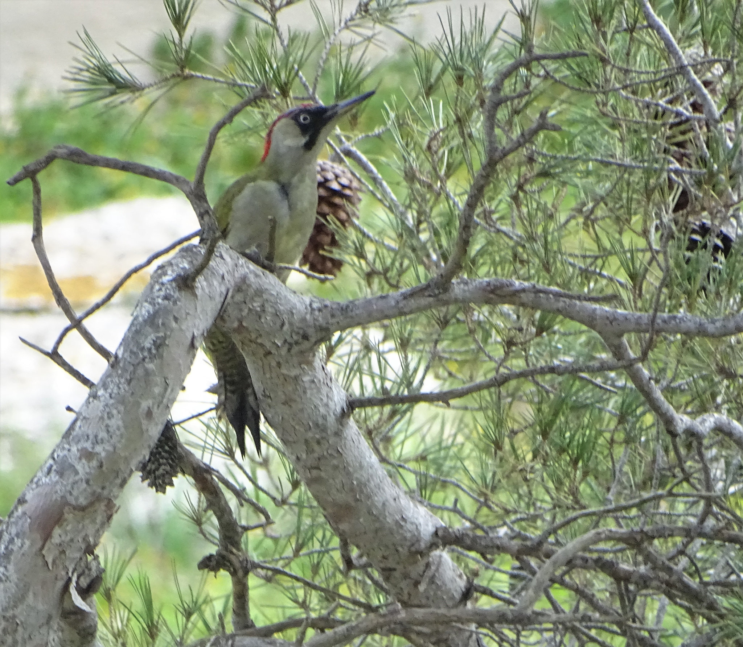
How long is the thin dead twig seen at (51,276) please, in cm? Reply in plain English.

My estimate is 16.3 centimetres.

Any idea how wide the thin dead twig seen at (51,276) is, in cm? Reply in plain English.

The thin dead twig seen at (51,276): about 0.7 centimetres.

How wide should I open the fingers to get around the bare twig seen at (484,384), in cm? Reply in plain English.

0.8 centimetres or so.

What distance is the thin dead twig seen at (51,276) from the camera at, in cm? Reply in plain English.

The camera is 112.6 centimetres from the thin dead twig seen at (51,276).

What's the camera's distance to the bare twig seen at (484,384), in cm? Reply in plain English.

Close to 120.2 centimetres.

